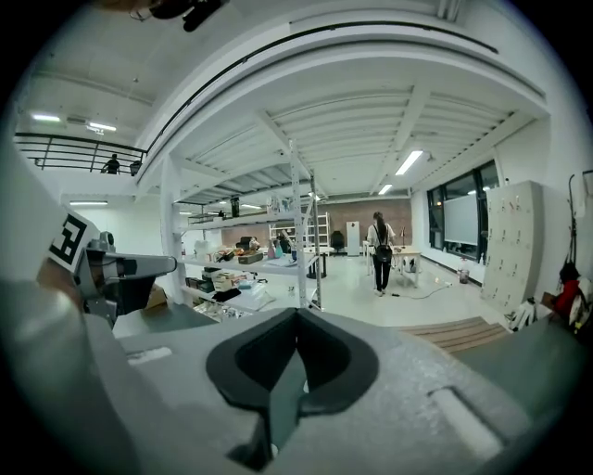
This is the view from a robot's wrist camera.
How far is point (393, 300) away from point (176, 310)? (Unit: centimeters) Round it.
Roughly 343 centimeters.
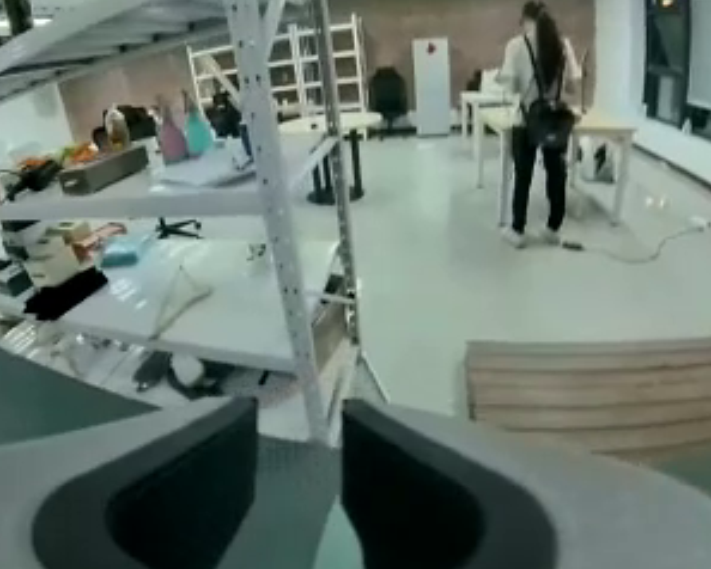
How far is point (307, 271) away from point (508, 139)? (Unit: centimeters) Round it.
Roughly 186 centimeters.
